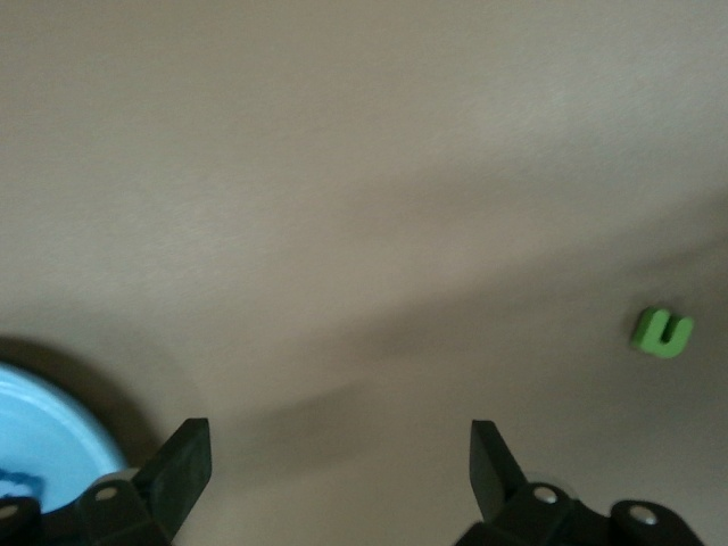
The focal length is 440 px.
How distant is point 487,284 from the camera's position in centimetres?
24.0

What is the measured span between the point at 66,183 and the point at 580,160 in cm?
27.1

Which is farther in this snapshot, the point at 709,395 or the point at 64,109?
the point at 709,395

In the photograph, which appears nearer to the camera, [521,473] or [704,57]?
[521,473]

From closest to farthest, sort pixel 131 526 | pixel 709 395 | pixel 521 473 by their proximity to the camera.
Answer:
pixel 131 526 < pixel 521 473 < pixel 709 395

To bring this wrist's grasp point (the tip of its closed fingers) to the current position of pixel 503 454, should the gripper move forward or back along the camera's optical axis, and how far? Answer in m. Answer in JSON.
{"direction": "back", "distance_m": 0.040}

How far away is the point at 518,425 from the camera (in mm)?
252

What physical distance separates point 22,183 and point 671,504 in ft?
1.339

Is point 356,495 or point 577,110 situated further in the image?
point 356,495

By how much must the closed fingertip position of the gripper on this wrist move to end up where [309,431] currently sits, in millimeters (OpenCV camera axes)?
(-23, 26, 87)

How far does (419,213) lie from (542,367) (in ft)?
0.366

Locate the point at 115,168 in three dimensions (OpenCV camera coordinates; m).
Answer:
(-0.132, -0.057, 0.229)

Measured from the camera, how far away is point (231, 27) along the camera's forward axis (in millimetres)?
219

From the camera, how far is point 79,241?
0.234 metres

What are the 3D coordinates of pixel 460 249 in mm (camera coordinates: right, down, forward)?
(50, -15, 237)

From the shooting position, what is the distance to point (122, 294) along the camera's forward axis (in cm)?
23.8

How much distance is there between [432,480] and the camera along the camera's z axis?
257 mm

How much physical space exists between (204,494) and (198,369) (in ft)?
0.250

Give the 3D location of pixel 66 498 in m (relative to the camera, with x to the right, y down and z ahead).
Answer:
(-0.172, 0.126, 0.250)

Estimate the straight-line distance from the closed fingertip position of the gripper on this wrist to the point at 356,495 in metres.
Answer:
0.114

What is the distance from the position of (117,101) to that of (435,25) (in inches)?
6.54

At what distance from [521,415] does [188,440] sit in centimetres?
18.8

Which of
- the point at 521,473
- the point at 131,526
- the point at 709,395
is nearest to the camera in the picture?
the point at 131,526

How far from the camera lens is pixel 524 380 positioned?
248 mm

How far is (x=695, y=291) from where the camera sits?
24.2 centimetres

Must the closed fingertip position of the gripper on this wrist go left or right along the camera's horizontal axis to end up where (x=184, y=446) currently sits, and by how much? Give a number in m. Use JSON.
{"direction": "left", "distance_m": 0.044}

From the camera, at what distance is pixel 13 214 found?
0.232 m
